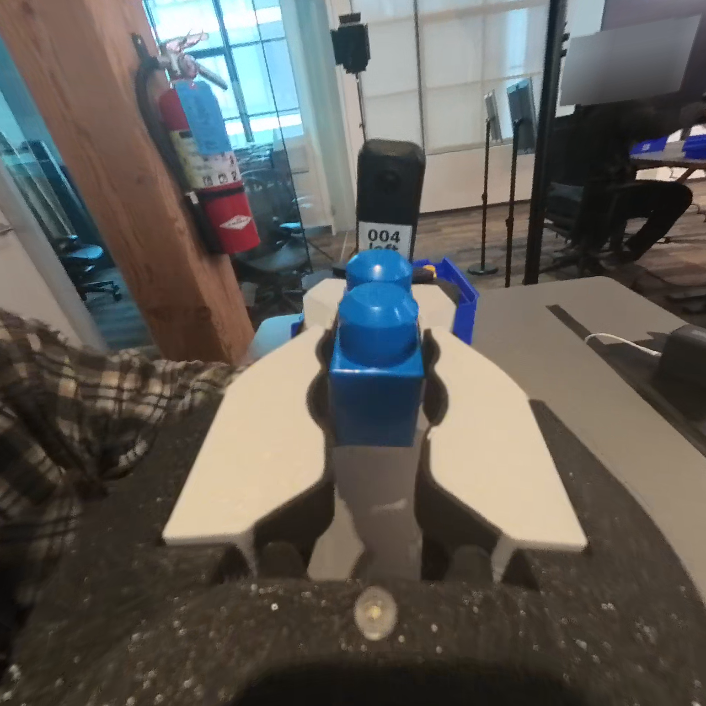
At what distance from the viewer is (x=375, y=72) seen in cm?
439.3

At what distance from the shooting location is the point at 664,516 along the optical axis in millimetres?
310

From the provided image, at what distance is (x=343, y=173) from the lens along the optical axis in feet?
14.884

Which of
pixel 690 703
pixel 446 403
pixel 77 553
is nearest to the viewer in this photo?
pixel 690 703

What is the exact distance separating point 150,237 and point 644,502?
2.945 ft

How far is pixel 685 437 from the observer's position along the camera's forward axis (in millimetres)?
376

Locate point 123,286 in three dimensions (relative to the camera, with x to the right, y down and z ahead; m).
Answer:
(-2.380, -0.698, 4.067)

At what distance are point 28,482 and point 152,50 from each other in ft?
2.602

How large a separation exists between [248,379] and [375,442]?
0.196ft

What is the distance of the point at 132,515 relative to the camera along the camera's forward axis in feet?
0.221

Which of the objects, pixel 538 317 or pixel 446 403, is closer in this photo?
pixel 446 403

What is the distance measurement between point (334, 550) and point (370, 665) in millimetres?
331

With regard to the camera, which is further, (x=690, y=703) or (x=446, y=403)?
(x=446, y=403)

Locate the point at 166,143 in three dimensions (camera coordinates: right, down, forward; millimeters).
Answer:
(-340, -387, 712)

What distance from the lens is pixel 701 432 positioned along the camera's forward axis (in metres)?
0.379

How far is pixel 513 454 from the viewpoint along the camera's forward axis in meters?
0.075

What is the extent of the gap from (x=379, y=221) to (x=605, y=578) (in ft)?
0.813

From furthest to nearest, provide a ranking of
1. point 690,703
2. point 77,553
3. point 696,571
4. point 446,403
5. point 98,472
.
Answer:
point 98,472 → point 696,571 → point 446,403 → point 77,553 → point 690,703

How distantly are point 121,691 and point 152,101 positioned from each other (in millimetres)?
885

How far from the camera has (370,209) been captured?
0.854ft

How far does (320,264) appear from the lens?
3712 mm

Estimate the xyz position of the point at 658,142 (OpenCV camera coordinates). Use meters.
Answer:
(2.008, -1.382, 2.285)

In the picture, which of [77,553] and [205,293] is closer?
[77,553]
